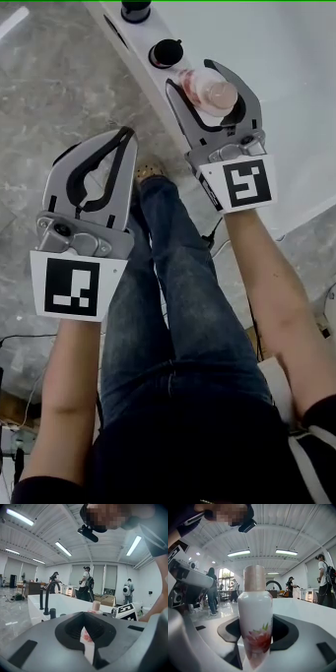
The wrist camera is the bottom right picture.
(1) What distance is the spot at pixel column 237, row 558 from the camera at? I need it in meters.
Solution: Roughly 3.167 meters.
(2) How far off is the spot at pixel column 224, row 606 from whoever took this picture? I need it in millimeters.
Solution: I'd say 2479 millimeters.
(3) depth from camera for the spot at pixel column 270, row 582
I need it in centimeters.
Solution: About 46.6 centimeters from the camera.
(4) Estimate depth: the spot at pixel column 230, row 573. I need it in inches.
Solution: Close to 196.7 inches.
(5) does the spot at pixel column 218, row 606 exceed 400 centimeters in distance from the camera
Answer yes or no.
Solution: no
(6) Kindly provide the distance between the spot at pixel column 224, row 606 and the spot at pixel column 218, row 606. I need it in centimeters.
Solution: I'd say 32.1 centimeters.
